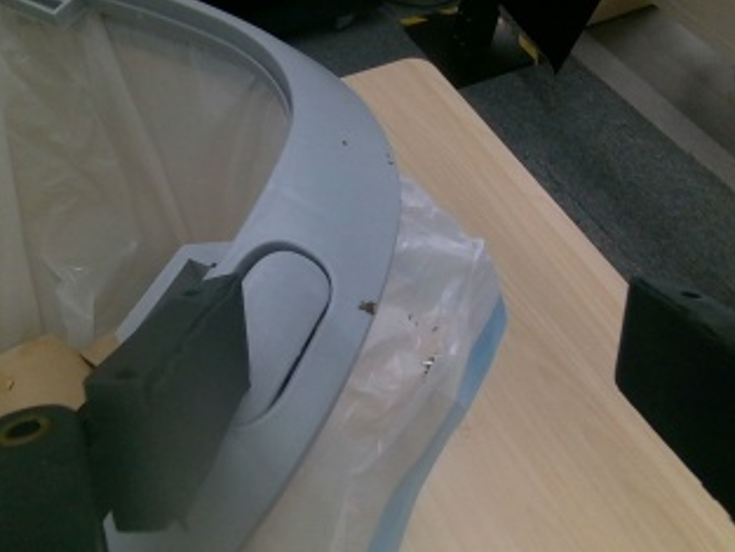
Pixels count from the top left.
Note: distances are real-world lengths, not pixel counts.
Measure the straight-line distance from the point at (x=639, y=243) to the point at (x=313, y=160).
Roughly 1327 mm in a straight line.
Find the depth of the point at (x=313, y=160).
Looks like 134 mm.
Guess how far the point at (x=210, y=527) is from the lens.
It's 83 mm away.
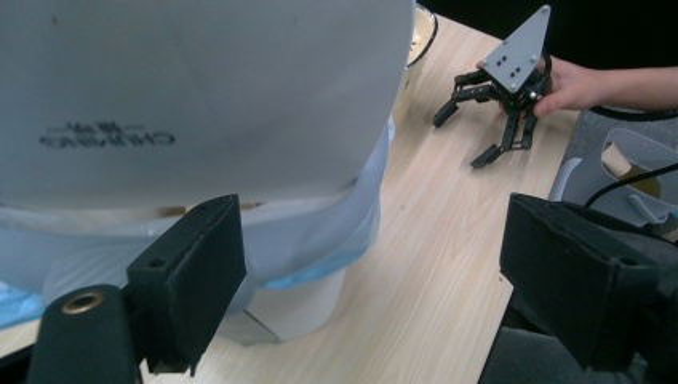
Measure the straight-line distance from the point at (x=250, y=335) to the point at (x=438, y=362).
Roughly 185 mm in a straight line.
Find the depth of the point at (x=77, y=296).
Looks like 62 mm.
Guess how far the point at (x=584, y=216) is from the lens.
It's 581 mm away.
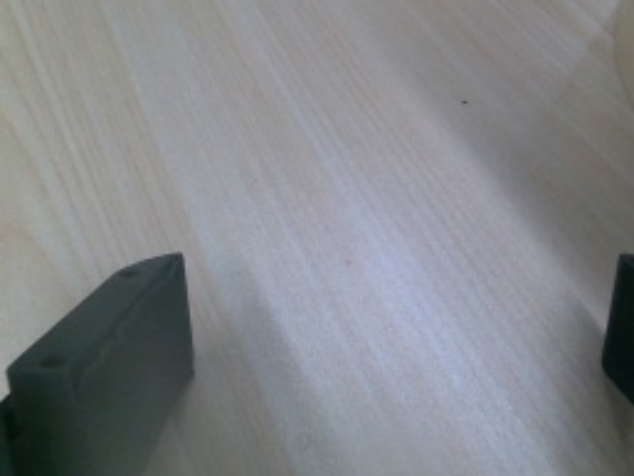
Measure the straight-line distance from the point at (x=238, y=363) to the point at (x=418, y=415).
Roughly 35 mm in a straight line.
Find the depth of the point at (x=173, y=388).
Looks like 94 mm.
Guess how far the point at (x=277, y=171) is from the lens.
It's 126 mm away.
